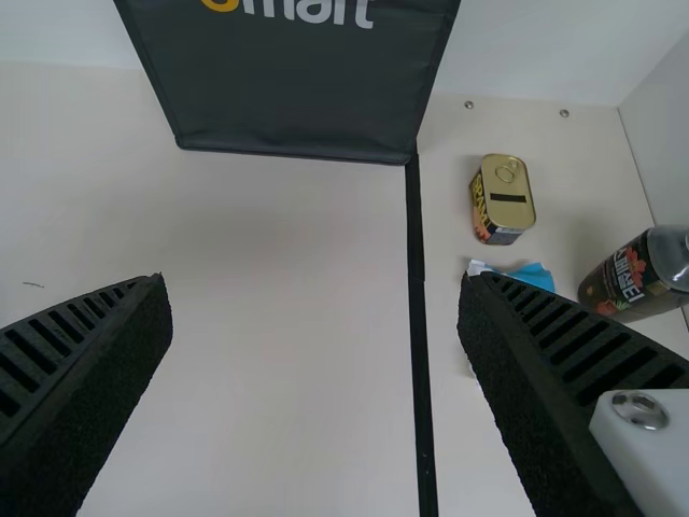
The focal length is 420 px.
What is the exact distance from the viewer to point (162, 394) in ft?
1.323

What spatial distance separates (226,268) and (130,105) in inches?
10.70

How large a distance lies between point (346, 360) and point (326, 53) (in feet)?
0.983

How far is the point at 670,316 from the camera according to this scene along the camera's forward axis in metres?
0.476

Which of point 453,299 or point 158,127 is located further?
point 158,127

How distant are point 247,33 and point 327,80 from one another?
8.8cm

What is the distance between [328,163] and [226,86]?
0.492 feet

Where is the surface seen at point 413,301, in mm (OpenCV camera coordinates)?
(75, 47, 461)

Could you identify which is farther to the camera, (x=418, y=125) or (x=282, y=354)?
(x=418, y=125)

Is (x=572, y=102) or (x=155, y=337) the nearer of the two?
(x=155, y=337)

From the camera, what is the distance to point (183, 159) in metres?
0.517

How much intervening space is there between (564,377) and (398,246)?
0.415 metres

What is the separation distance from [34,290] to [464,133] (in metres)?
0.540

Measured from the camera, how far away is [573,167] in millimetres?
555

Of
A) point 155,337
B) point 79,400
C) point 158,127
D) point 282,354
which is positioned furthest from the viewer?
point 158,127

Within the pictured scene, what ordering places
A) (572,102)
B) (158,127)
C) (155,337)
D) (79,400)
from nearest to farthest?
1. (79,400)
2. (155,337)
3. (158,127)
4. (572,102)

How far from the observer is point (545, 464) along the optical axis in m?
0.069

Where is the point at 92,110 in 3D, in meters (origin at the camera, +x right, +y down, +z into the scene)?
(-0.326, -0.190, 0.538)

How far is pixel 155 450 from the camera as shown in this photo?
1.257 ft

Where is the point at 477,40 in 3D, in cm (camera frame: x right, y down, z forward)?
(16.4, -27.0, 52.0)

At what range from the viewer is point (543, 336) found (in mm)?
85

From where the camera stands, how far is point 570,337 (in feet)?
0.270

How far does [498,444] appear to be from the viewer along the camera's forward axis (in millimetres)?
407
